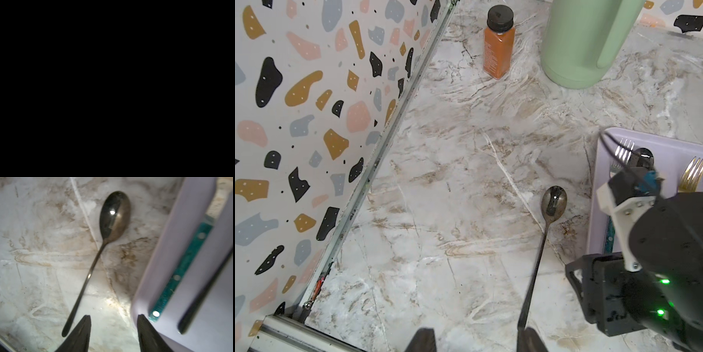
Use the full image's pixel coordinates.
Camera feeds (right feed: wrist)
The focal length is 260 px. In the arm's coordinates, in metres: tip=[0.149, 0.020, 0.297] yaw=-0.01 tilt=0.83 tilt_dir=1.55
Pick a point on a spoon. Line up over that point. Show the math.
Spoon: at (551, 202)
Going straight down, the gripper lands at: (478, 307)
Offset right in the image ≈ 0.114 m
Offset up in the image ≈ 0.140 m
Image right, in the arm's axes = (cos(yaw), sin(yaw)) = (cos(-0.01), sin(-0.01)) = (1.000, -0.010)
Image up, in the arm's axes = (-sin(yaw), cos(yaw)) = (0.010, 1.000)
Move = offset right · image right + offset up · image up = 0.114 · (1.000, -0.010) + 0.140 · (0.010, 1.000) = (0.115, 0.139) m
Goal = tip + move = (0.149, 0.020) + (0.115, 0.139) = (0.264, 0.159) m
Length of the move = √(0.115² + 0.139²) = 0.180 m
Lined up already (within 0.02 m)? 0.180 ≥ 0.02, so no
